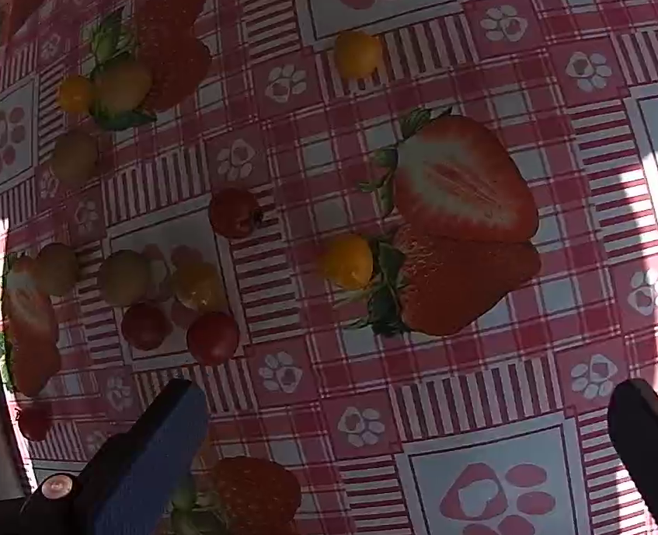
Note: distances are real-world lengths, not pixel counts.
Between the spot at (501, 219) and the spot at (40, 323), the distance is 23 centimeters.
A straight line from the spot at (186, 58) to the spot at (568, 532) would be 25 centimeters long.
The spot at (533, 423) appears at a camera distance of 14 centimeters.
